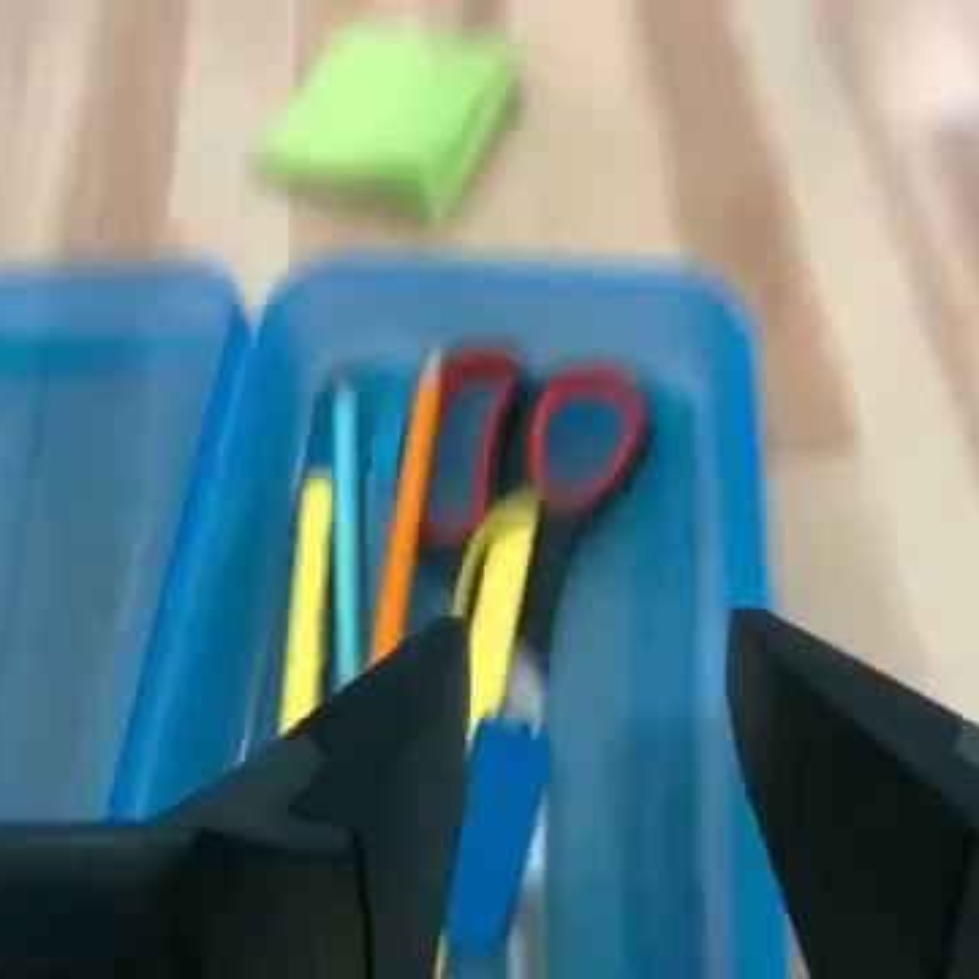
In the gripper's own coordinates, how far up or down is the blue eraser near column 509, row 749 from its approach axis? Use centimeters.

7.6 cm down

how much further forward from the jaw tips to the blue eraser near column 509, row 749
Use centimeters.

8.6 cm

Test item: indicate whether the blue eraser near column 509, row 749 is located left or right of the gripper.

left

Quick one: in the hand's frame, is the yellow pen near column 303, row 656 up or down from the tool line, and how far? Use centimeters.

6.3 cm down

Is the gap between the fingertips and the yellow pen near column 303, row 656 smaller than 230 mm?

yes

